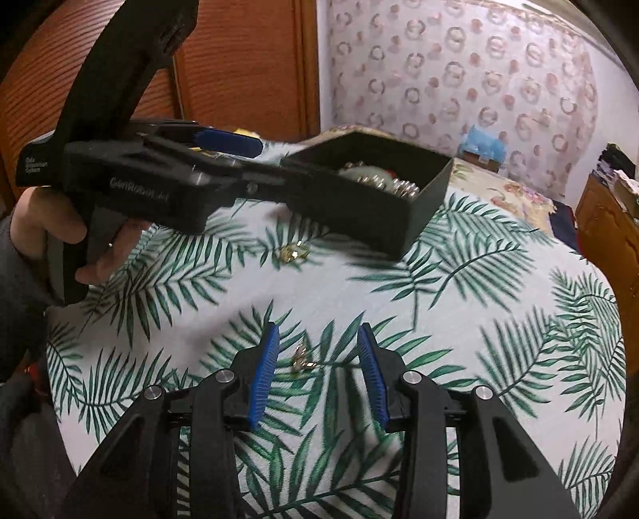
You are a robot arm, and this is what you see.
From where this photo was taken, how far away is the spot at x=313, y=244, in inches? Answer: 8.2 inches
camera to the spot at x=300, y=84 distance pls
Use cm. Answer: 105.8 centimeters
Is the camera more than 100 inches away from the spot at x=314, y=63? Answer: no
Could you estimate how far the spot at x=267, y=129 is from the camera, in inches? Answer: 41.4 inches
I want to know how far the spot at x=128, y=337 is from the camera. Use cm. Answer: 14.6 centimeters
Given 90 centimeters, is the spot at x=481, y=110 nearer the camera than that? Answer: no
